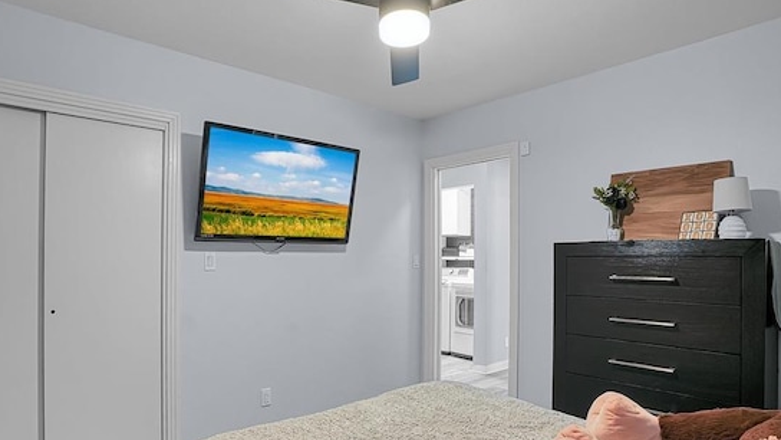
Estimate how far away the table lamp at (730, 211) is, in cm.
239.3
